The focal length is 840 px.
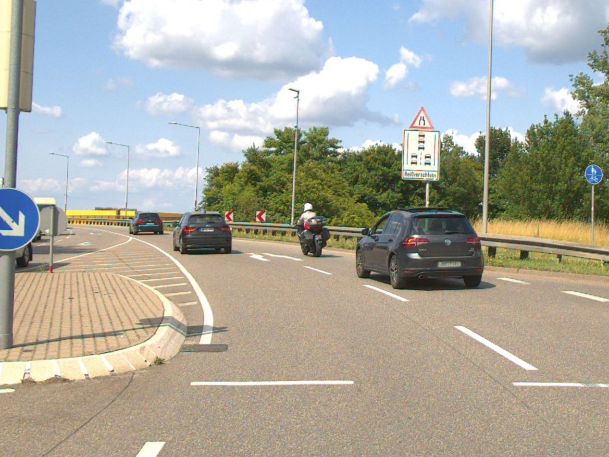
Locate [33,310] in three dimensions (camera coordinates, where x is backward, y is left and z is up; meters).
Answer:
(-11.76, 3.65, -1.05)

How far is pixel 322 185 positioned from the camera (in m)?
69.8

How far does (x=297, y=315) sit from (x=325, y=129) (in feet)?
208

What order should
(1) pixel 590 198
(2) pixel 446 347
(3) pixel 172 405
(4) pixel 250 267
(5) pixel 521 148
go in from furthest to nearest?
1. (5) pixel 521 148
2. (1) pixel 590 198
3. (4) pixel 250 267
4. (2) pixel 446 347
5. (3) pixel 172 405

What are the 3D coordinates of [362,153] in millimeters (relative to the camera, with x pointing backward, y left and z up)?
(-72762, -5024, 6159)

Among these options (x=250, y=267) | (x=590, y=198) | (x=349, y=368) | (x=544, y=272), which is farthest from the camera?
(x=590, y=198)

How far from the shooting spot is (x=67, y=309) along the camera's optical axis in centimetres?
1184

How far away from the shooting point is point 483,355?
880cm

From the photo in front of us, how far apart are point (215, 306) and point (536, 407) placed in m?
7.73

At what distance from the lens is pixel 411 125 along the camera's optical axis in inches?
1102

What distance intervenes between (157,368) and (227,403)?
1.51m

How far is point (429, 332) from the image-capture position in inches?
418

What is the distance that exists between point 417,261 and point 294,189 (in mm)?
45515

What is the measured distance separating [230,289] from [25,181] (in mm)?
7848

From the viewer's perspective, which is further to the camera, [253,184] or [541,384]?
[253,184]

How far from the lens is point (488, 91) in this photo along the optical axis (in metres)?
24.4

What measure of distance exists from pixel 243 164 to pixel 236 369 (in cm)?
6237

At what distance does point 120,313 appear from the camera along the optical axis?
11.3 metres

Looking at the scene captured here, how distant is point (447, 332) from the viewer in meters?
10.5

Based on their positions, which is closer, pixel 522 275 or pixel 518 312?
pixel 518 312

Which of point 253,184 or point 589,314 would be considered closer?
point 589,314

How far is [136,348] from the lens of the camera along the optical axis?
8.48m

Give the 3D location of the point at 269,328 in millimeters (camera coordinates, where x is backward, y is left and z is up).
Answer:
(-11074, 455, -1232)
